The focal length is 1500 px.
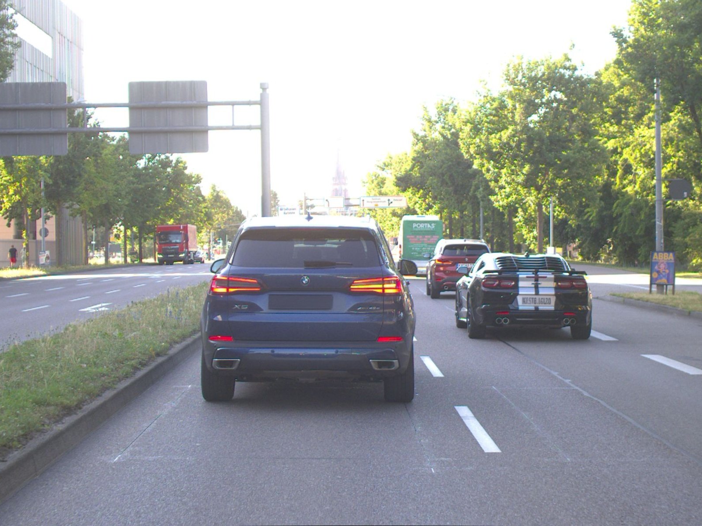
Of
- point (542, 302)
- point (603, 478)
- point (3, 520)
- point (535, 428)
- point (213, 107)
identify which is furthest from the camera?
point (213, 107)

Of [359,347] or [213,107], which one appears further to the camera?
[213,107]

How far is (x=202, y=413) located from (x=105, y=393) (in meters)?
0.97

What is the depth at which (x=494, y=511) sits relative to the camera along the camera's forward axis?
340 inches

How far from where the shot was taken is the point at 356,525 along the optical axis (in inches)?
320

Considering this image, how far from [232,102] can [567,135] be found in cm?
1387

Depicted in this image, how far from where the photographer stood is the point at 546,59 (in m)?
63.2

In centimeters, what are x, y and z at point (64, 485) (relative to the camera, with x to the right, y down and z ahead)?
(-177, 136, 928)

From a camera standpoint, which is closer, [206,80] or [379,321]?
[379,321]

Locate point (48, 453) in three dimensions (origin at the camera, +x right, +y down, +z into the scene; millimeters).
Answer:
(-1946, 1215, 9689)

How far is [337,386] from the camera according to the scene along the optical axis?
514 inches

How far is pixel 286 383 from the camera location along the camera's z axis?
42.0 feet

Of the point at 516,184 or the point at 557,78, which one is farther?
the point at 516,184

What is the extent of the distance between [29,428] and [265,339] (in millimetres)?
3050

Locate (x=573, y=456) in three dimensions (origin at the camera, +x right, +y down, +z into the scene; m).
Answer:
(1.61, 1.39, 10.87)

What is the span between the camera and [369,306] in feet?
41.6

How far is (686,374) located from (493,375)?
230cm

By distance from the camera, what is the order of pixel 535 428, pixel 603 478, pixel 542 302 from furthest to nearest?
pixel 542 302 > pixel 535 428 > pixel 603 478

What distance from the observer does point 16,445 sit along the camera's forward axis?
9.33 m

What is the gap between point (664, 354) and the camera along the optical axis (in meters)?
20.6

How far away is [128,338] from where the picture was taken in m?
19.2

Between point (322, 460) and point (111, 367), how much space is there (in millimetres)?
5080

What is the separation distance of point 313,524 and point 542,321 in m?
14.1
